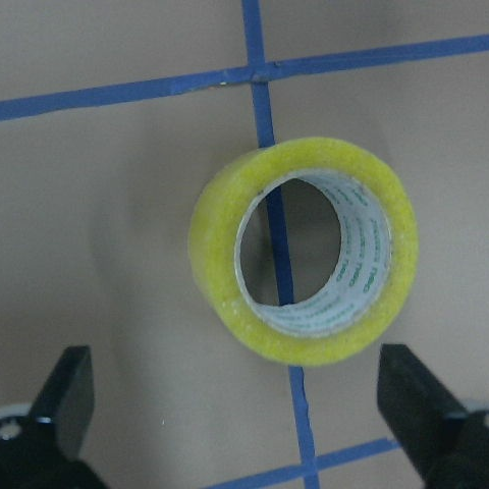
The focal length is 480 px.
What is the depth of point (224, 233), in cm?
22.1
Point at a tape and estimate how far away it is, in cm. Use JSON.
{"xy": [321, 330], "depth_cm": 23.7}
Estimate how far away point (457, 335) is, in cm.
30.3
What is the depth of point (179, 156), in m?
0.26
